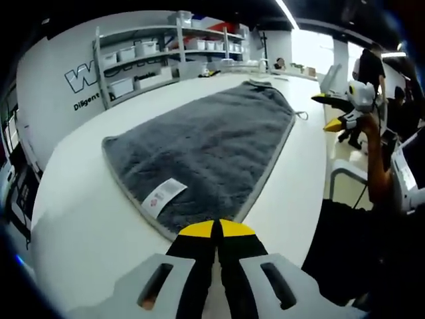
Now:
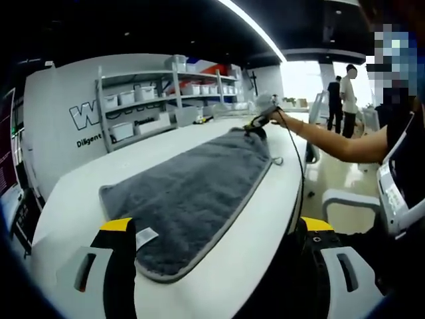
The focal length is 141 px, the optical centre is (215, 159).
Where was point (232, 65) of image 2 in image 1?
[240, 24]
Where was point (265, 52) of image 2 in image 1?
[277, 17]
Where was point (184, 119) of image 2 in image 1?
[188, 73]
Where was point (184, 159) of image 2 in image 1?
[199, 106]
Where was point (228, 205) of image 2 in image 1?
[262, 151]
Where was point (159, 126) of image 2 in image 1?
[160, 81]
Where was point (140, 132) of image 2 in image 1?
[140, 87]
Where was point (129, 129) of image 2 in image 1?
[129, 85]
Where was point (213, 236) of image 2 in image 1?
[255, 185]
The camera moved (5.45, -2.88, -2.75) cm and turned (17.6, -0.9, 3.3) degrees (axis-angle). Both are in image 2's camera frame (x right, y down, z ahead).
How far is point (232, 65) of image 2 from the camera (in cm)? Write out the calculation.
In image 1: (240, 24)
Lens distortion: too large to triangulate
Depth by eye ≈ 445.1 cm
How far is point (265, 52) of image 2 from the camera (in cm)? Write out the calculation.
In image 1: (277, 17)
Lens distortion: too large to triangulate
Depth by eye ≈ 394.2 cm
